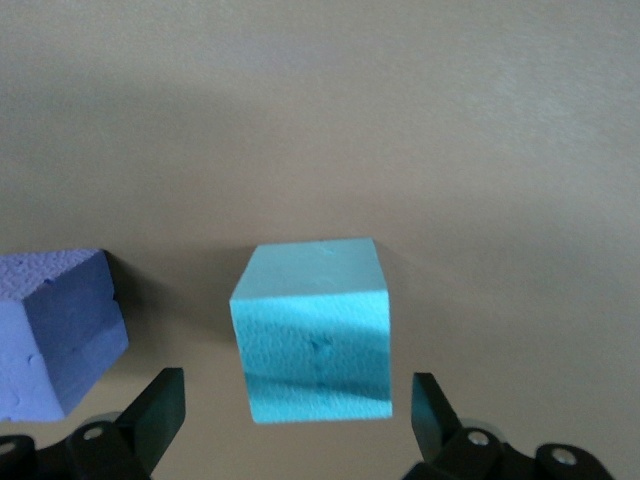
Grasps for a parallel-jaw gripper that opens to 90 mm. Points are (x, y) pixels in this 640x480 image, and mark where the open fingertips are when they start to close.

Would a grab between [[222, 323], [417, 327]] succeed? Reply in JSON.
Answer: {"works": true}

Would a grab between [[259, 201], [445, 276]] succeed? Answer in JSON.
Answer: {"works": false, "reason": "slips"}

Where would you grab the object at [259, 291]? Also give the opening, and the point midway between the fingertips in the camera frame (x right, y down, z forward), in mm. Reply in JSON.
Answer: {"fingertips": [[231, 326], [408, 316]], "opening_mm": 81, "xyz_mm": [-2, 35, 177]}

